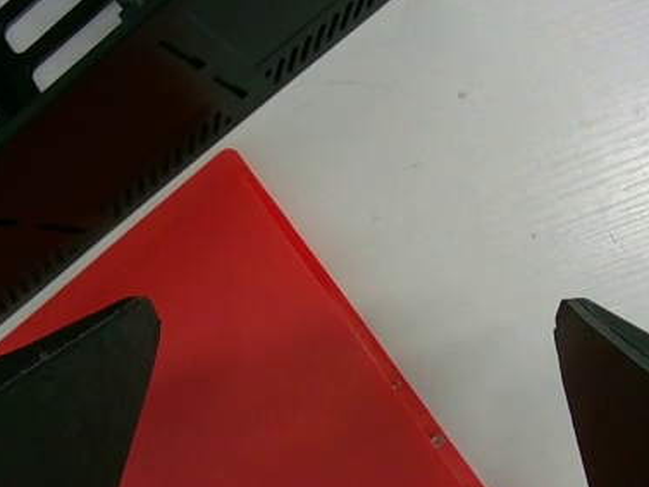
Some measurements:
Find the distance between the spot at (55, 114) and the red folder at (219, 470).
0.138 meters
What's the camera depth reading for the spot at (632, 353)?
0.103 meters
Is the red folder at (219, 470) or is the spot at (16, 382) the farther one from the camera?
the red folder at (219, 470)
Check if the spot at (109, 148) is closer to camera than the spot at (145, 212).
yes
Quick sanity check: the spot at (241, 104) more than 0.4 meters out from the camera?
no
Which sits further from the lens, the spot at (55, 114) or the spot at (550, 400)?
the spot at (550, 400)
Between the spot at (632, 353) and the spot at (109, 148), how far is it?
0.175 meters
